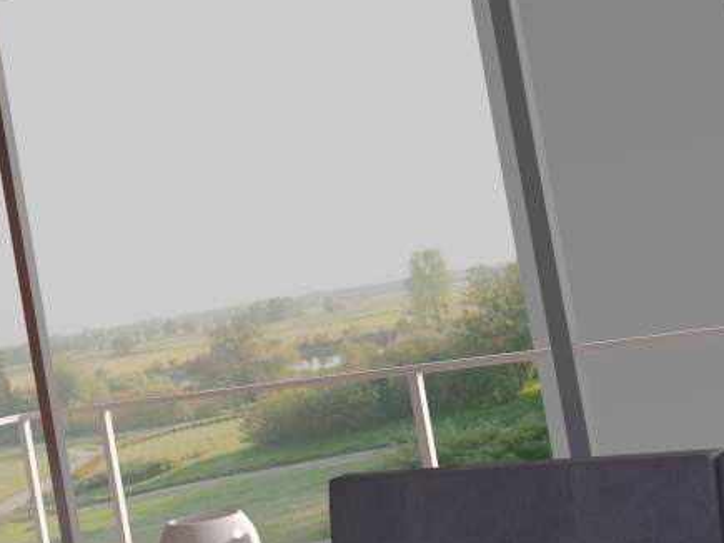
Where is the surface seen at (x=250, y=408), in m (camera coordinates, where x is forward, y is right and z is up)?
(22.15, -1.68, -2.06)

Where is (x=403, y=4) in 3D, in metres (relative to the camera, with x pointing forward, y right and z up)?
(23.07, 0.63, 4.15)

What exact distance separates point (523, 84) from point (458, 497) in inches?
35.7

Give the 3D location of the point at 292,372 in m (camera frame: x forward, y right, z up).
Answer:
(22.35, -1.06, -1.52)

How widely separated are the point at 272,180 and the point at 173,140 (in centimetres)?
161

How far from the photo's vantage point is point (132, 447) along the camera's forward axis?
71.2ft

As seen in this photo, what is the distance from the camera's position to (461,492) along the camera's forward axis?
2.89 meters

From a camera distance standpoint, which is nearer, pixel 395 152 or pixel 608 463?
pixel 608 463

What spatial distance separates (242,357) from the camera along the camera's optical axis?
2216 centimetres

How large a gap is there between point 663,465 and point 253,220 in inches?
780

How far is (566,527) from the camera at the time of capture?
2749 millimetres

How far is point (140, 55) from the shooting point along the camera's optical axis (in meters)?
22.0

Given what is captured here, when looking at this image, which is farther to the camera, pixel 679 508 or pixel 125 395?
pixel 125 395

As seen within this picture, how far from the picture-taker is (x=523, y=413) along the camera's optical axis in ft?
76.1

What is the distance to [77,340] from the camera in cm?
2157

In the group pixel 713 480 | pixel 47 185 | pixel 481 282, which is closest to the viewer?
pixel 713 480

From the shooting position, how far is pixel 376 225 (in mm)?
22785

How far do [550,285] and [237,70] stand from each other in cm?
1954

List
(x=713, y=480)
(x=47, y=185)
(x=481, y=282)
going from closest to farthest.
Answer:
(x=713, y=480) → (x=47, y=185) → (x=481, y=282)

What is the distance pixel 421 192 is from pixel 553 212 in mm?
19811

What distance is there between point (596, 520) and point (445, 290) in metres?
20.3

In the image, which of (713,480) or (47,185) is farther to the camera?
(47,185)

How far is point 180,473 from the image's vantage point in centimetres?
2185
